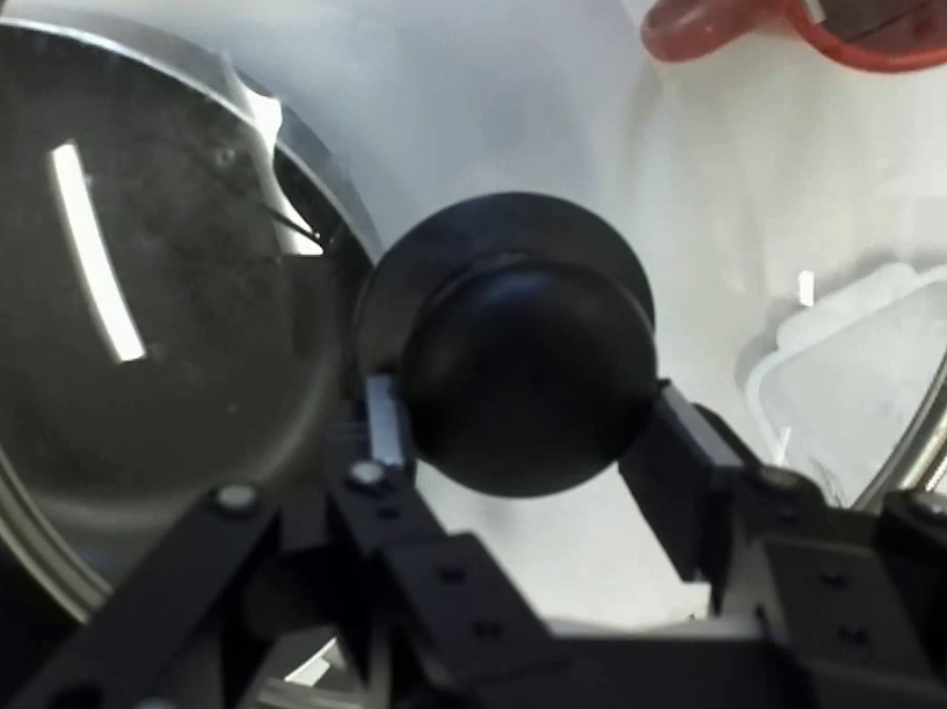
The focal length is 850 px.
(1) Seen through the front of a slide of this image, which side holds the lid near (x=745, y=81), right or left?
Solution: Right.
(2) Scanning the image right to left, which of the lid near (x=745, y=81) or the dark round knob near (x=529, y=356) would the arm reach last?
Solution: The dark round knob.
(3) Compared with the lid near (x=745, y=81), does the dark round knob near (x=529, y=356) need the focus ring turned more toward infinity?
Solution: No.
